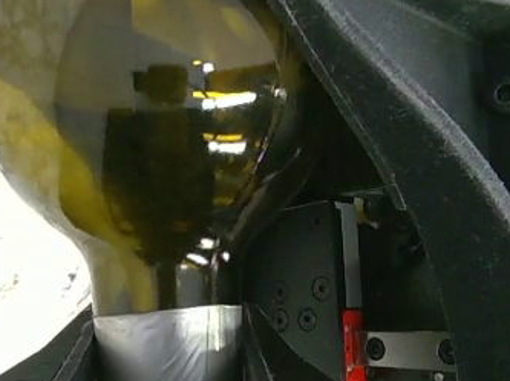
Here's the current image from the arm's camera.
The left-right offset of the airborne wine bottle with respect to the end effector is 0.2 inches to the left.
